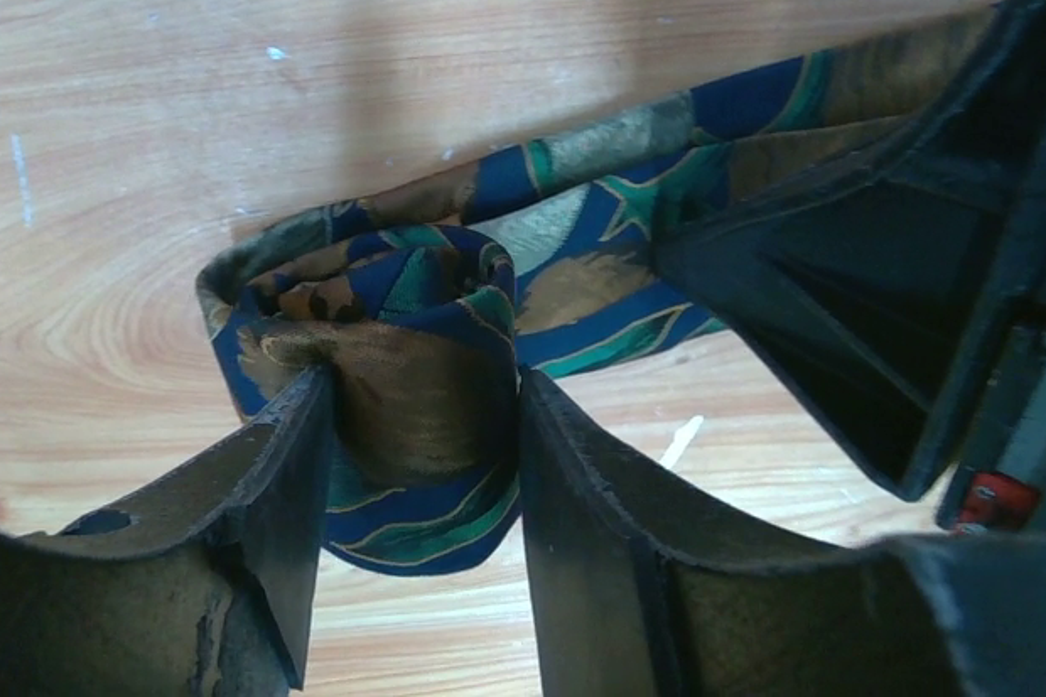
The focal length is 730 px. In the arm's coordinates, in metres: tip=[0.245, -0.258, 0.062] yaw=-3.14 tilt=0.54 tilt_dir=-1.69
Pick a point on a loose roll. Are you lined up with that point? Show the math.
Loose roll: at (400, 280)
Going straight down, the gripper lands at: (426, 384)
Offset right in the picture ≈ -0.004 m
Offset up in the picture ≈ 0.017 m
Picture right, in the arm's axes = (cos(yaw), sin(yaw)) = (cos(-3.14), sin(-3.14)) = (-1.000, -0.002)
Picture up, in the arm's axes = (-sin(yaw), cos(yaw)) = (0.002, -1.000)
Move = offset right × picture right + offset up × picture up = -0.004 × (-1.000, -0.002) + 0.017 × (0.002, -1.000) = (0.004, -0.017) m
New position = tip + move = (0.245, -0.258) + (0.004, -0.017) = (0.249, -0.275) m
Length of the move = √(0.004² + (-0.017)²) = 0.017 m
Lined up (within 0.02 m)? 0.017 < 0.02, so yes
